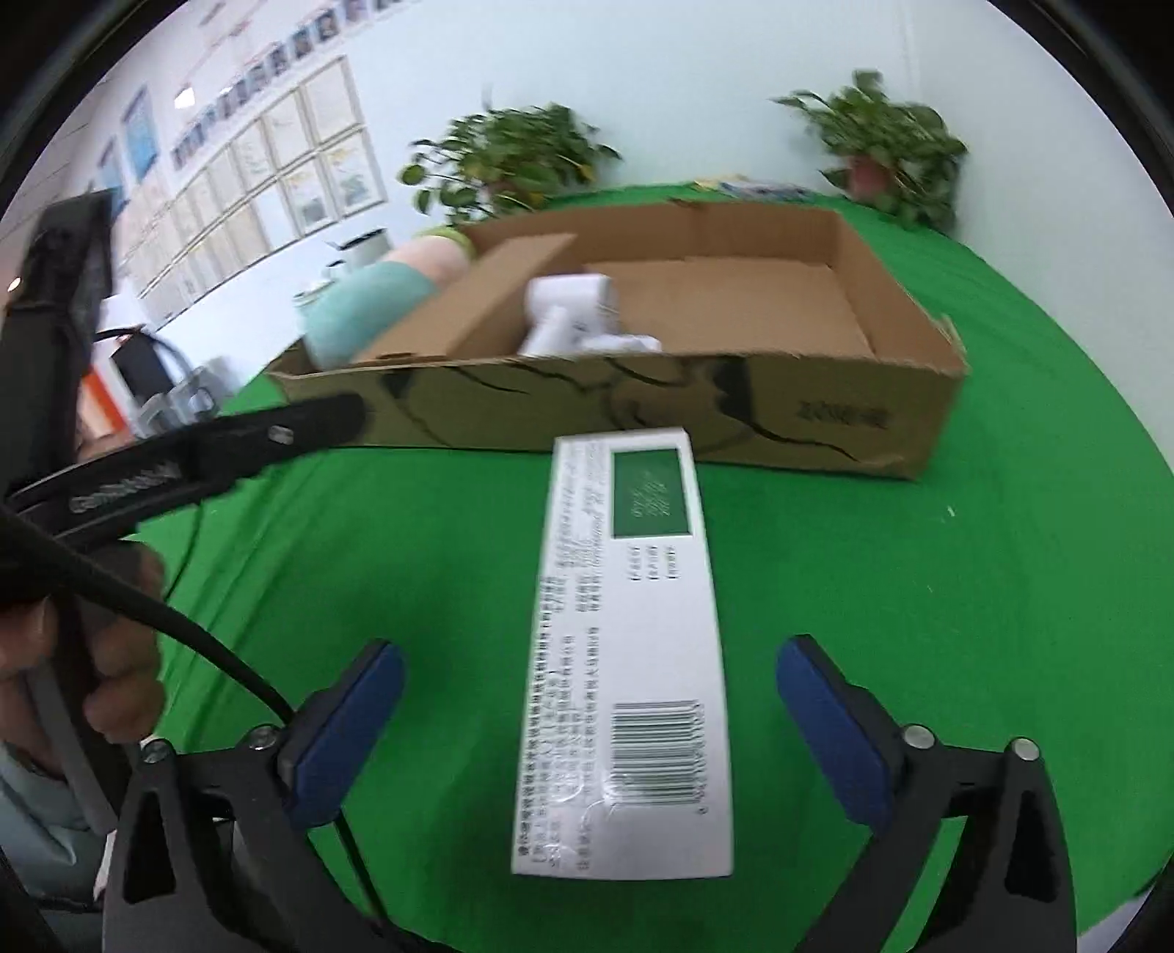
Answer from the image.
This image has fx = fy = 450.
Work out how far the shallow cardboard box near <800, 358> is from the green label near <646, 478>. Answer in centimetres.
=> Approximately 9.1 cm
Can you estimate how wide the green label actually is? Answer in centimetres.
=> Approximately 3.0 cm
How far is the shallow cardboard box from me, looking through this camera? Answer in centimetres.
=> Approximately 18.0 cm
